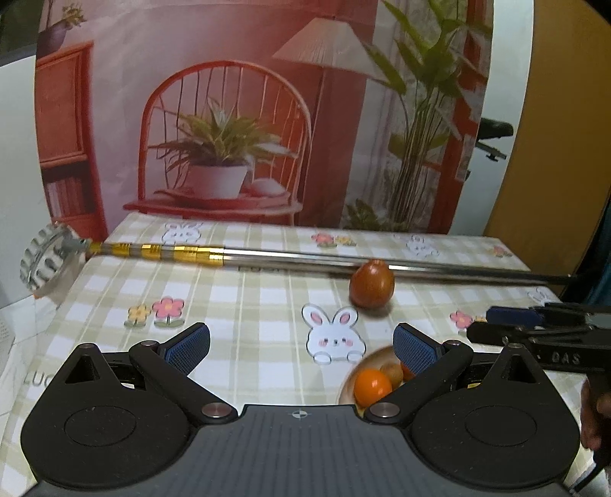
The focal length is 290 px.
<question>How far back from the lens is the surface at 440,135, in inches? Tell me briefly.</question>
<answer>About 25.5in.</answer>
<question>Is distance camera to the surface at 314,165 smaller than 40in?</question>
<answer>yes</answer>
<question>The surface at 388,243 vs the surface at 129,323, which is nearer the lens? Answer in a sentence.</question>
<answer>The surface at 129,323 is nearer the lens.</answer>
